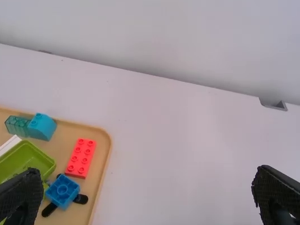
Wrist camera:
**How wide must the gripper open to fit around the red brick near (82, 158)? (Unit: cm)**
about 3.2 centimeters

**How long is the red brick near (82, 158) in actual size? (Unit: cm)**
about 6.3 centimeters

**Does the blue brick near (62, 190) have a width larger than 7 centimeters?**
no

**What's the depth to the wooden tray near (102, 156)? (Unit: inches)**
about 14.3 inches

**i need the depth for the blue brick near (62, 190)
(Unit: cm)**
about 29.3 centimeters

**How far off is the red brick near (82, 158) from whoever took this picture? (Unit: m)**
about 0.344 meters

